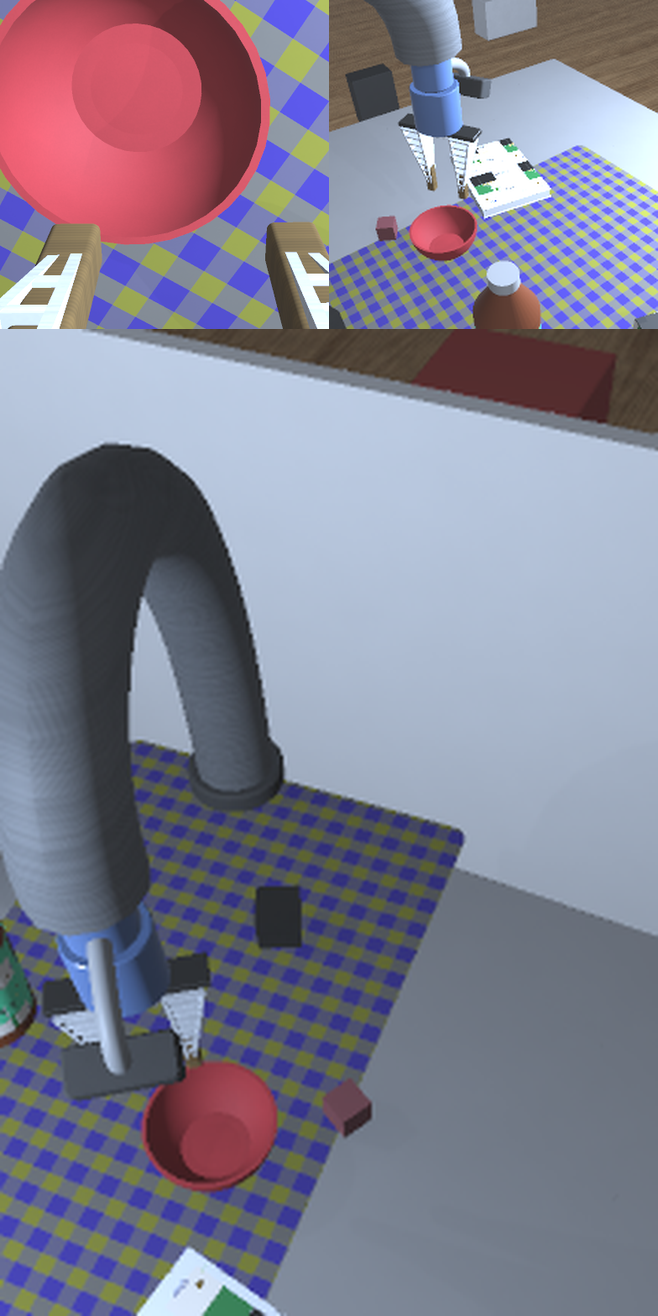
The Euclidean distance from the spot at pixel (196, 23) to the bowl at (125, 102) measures 4.4 cm.
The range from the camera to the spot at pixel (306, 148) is 23.9 cm.
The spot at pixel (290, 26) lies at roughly 22.2 cm from the camera.
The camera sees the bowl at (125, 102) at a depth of 23.3 cm.
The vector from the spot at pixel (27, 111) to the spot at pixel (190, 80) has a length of 6.4 cm.
